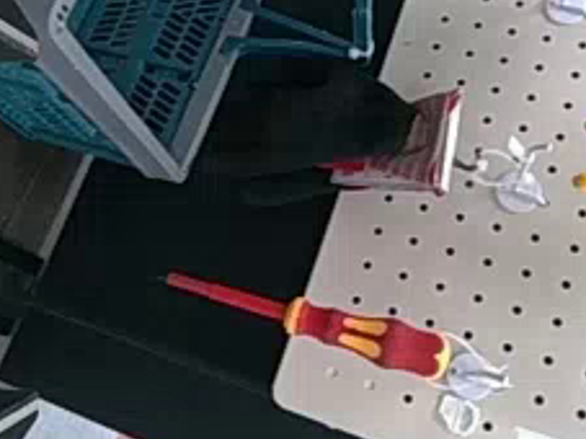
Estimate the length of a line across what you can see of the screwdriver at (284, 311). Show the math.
True size ≈ 18.8 cm
Edge pixels: (169, 275), (448, 362)
Apparent size = √((448 − 169)² + (362 − 275)²) = 292 px
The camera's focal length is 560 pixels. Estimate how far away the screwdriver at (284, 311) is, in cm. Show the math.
Distance = focal length × true size / apparent size = 560 × 18.8 / 292 = 36.1 cm
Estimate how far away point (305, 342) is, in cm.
43.6
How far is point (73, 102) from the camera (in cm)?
34.5
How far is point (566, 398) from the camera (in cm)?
39.6
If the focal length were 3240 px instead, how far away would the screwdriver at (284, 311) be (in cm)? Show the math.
Distance = focal length × true size / apparent size = 3240 × 18.8 / 292 = 208.6 cm
